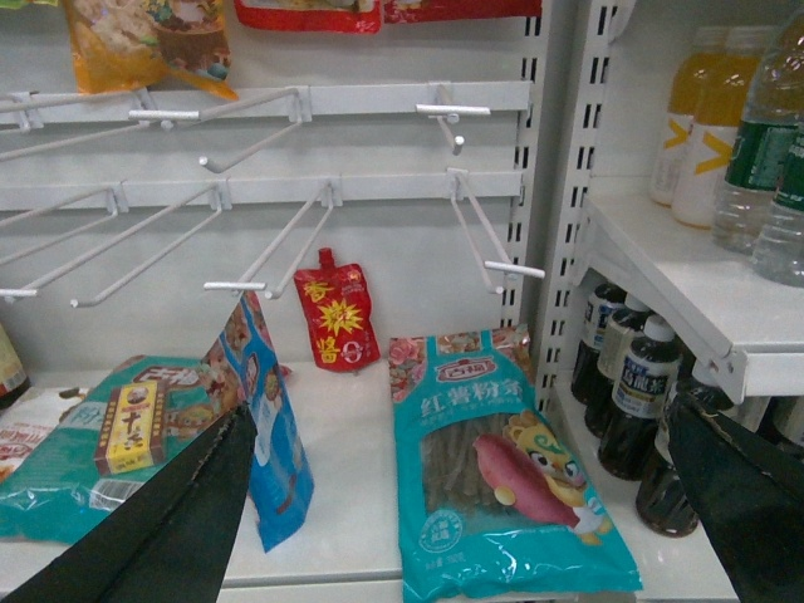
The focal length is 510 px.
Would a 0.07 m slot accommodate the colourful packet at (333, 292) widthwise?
No
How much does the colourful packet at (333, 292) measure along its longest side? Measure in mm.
175 mm
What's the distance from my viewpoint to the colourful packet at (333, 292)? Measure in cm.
68.3 cm
